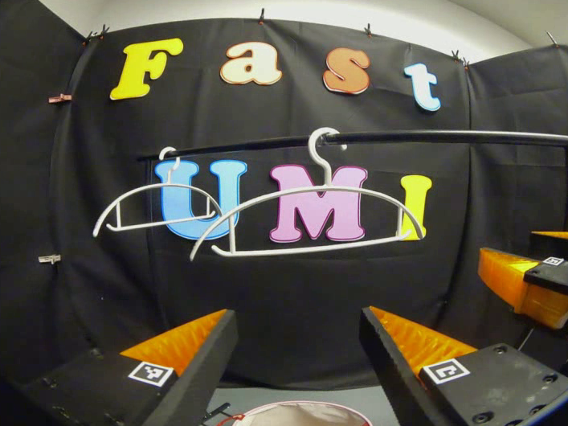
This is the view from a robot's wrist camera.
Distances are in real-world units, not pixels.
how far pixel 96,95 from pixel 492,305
About 1996 mm

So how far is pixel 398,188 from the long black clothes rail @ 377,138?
About 690 mm

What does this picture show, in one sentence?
A gripper's camera looks toward two pale hangers on a horizontal rail, in front of a black cloth backdrop with colourful letters reading "Fast UMI".

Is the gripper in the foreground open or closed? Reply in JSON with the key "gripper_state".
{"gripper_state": "open"}

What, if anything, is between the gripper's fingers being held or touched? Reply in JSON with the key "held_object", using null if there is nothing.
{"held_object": null}

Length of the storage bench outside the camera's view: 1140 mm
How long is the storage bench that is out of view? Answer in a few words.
1140 mm

